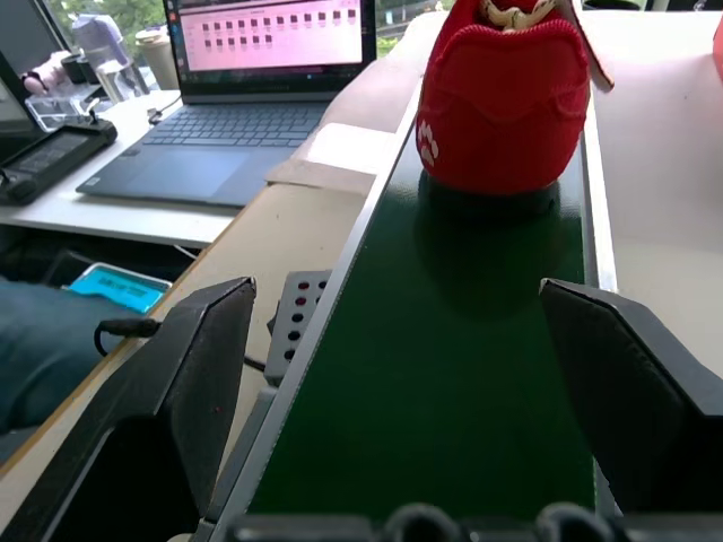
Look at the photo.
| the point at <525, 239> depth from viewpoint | 15.7 cm |
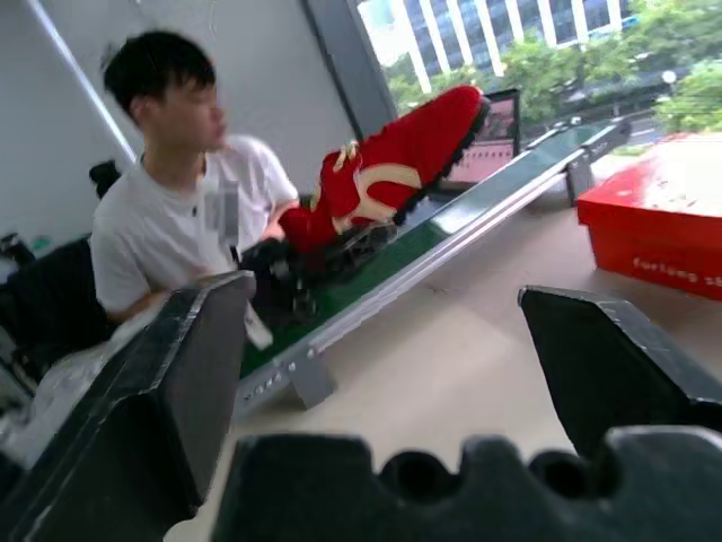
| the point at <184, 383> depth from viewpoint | 6.5 cm |
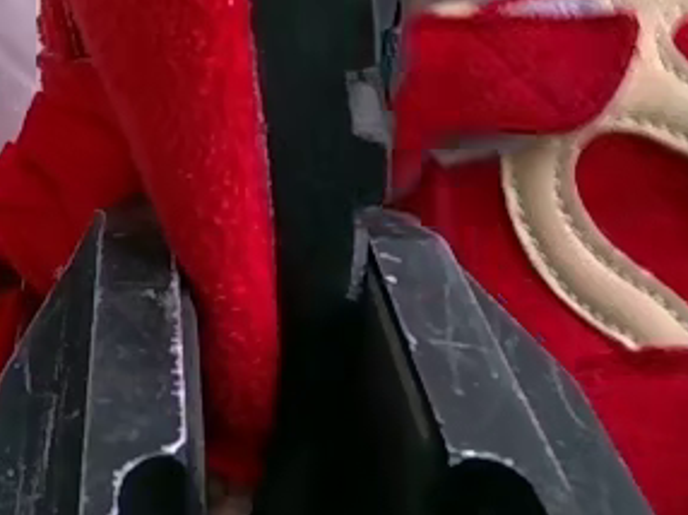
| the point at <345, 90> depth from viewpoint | 7.5 cm |
